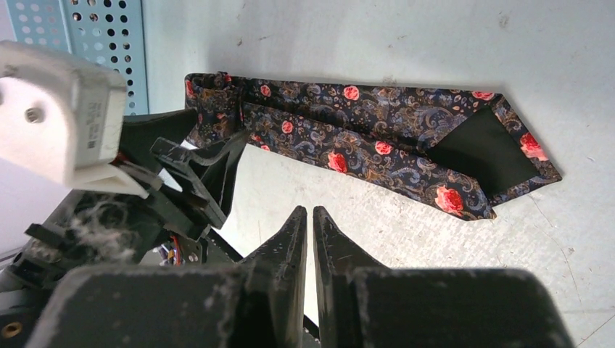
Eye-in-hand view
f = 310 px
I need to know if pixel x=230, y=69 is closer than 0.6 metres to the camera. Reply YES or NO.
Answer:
YES
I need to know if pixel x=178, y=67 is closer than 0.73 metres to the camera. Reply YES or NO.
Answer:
YES
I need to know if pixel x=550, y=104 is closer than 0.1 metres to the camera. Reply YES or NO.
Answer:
NO
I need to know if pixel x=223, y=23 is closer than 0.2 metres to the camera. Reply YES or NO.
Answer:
NO
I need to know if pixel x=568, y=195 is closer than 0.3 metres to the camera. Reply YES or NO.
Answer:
YES
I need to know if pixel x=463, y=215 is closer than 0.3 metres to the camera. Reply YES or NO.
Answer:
YES
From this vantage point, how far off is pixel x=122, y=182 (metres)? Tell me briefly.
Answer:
Approximately 0.151 metres.
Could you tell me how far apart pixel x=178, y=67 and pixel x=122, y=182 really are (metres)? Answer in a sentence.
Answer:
My estimate is 0.250 metres.
